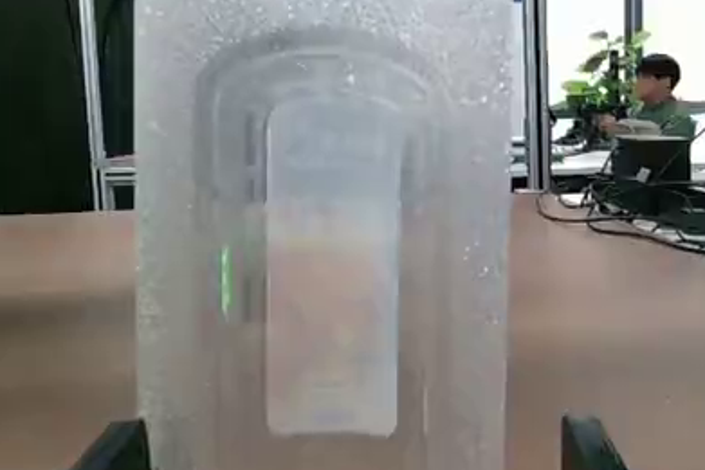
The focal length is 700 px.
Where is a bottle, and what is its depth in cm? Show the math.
Location: (323, 4)
Opposite edges: (139, 180), (507, 180)
Size in pixels = 507 - 139 = 368 px
Physical size ≈ 7.5 cm
Depth = focal length · physical size / size in pixels = 700 · 7.5 / 368 = 14.3 cm
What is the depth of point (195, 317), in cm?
14.0
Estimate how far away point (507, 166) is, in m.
0.147
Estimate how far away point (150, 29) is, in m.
0.135
